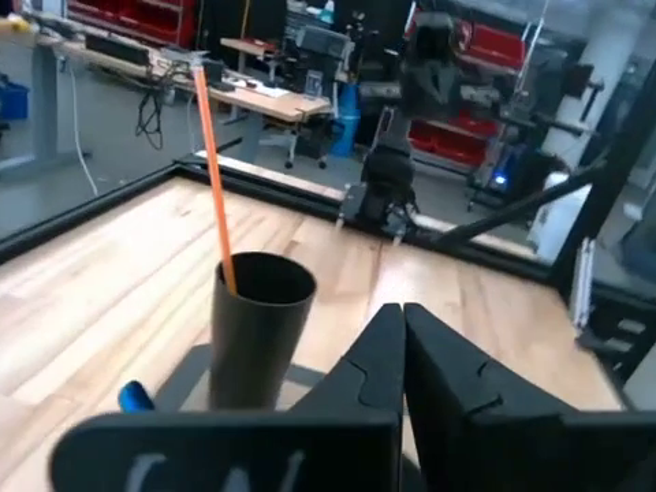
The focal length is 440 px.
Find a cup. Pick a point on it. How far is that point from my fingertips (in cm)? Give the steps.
Where the fingertips would meet: at (405, 327), depth ~ 11.0 cm
Cup: at (258, 316), depth ~ 30.5 cm
Ahead = object depth - fingertip depth = 30.5 - 11.0 = 19.5 cm
Right of the fingertips ~ -8.3 cm
Down from the fingertips ~ 2.7 cm
Distance = sqrt(ahead**2 + right**2 + down**2) = sqrt(19.5**2 + (-8.3)**2 + 2.7**2) = 21.4 cm
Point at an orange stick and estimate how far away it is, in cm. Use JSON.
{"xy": [222, 220], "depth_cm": 32.2}
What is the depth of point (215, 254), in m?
0.591
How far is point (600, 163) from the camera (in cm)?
71.1
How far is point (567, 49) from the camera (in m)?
3.944
